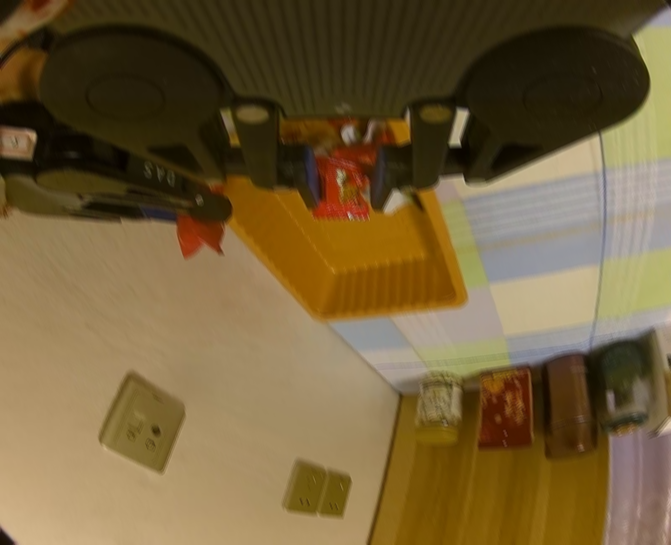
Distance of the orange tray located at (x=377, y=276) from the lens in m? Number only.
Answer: 0.413
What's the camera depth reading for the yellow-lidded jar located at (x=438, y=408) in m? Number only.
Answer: 0.575
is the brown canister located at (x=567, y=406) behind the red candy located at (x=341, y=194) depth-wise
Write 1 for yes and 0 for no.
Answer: 1
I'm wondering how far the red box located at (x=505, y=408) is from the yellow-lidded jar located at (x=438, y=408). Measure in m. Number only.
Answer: 0.136
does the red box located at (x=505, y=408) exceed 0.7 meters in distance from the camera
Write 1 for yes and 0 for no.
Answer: 0
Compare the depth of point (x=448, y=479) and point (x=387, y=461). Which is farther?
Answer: point (x=387, y=461)
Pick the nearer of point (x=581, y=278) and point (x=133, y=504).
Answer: point (x=133, y=504)
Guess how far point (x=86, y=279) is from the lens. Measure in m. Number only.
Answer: 0.246
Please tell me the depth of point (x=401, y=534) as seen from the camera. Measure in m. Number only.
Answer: 0.507
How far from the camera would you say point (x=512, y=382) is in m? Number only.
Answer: 0.526
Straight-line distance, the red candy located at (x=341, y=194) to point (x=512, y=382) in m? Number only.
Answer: 0.550
